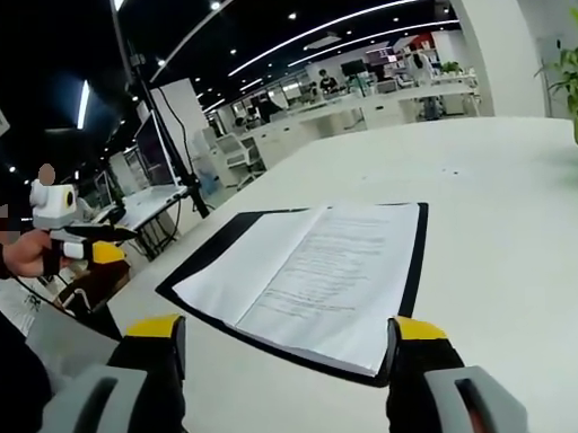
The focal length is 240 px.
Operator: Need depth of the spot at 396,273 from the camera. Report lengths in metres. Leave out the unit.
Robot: 0.264
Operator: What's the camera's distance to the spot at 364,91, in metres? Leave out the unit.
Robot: 5.086
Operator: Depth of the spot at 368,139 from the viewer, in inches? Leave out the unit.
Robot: 35.2
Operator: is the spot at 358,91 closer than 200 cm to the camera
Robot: no
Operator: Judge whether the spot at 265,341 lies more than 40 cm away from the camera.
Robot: no
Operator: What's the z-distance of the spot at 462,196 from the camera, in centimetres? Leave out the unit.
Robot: 34.6
